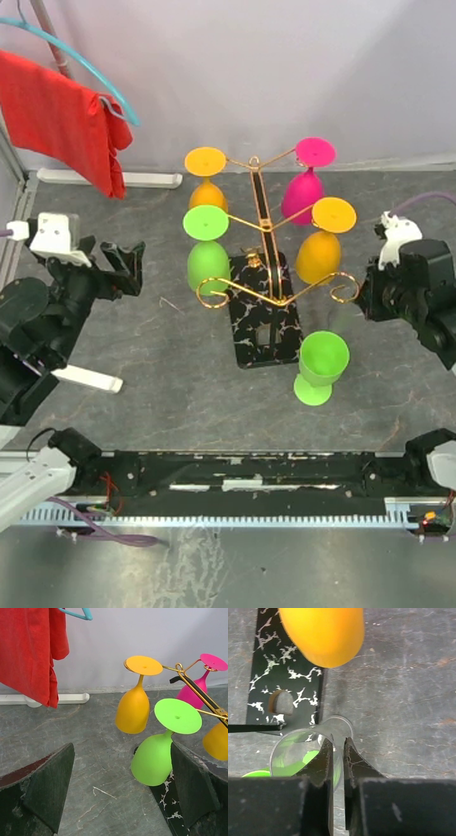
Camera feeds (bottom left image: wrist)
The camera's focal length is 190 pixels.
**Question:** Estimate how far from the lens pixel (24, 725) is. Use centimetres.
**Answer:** Around 59.6 centimetres

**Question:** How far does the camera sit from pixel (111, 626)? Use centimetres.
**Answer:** Around 55.8 centimetres

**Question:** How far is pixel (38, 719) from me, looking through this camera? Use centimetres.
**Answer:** Around 61.9 centimetres

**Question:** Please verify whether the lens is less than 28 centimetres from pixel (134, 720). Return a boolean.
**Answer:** False

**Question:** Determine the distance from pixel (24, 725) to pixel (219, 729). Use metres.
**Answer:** Around 0.561 metres

